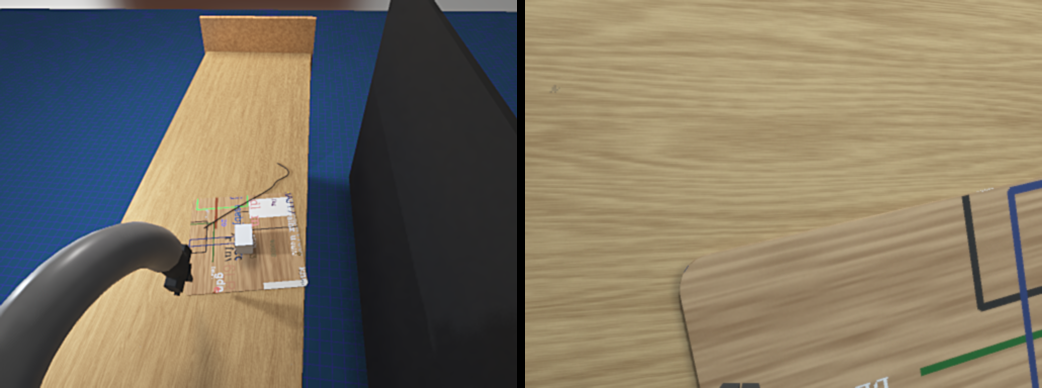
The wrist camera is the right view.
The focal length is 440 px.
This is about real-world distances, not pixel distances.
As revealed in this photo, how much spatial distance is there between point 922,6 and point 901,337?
13.7 centimetres

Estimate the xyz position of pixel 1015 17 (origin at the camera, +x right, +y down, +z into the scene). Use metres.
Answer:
(0.100, -0.076, 0.189)

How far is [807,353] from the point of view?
17.4cm

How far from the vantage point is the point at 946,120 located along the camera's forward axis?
18.4 cm

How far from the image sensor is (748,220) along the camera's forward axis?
0.168m

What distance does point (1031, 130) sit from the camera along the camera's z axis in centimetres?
19.4

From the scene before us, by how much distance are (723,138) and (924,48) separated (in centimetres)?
9.0

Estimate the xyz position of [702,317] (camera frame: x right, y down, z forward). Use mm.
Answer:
(-30, 46, 164)

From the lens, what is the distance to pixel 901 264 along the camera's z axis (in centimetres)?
18.1

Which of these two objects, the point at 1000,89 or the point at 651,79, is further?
the point at 1000,89

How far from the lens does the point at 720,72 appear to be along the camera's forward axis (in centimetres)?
16.2

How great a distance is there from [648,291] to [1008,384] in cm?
16.4

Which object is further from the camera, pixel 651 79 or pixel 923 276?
pixel 923 276

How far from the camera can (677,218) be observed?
16.2cm

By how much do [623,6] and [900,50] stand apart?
10.6cm

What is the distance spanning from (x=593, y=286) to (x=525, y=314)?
0.024m

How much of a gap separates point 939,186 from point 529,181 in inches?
6.17

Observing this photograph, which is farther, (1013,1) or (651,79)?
(1013,1)

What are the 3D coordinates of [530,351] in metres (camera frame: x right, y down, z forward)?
(-0.088, 0.055, 0.153)

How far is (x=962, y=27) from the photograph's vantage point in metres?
0.183

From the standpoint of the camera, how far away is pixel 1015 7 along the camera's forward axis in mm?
189
